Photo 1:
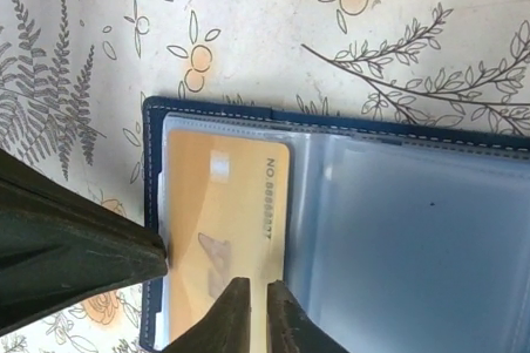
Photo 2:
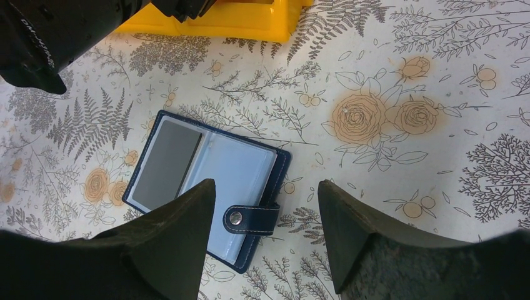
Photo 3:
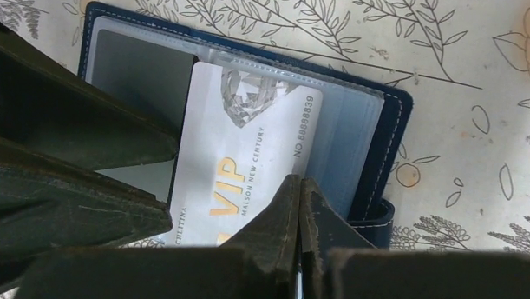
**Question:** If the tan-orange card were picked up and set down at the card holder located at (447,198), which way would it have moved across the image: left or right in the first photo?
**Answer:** Right.

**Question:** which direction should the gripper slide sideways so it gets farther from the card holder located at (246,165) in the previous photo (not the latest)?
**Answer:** Right.

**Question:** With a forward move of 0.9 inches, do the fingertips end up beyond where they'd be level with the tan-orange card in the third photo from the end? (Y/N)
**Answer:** N.

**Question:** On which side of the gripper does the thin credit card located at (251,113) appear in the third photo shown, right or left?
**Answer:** Left.

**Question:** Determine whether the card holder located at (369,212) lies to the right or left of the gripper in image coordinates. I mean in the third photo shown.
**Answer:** Right.

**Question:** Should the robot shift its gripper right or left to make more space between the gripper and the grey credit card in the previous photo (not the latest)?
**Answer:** Right.

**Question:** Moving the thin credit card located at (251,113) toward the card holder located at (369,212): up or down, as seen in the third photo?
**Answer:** Down.

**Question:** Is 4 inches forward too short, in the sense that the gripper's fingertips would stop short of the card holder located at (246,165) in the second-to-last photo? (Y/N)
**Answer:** N.

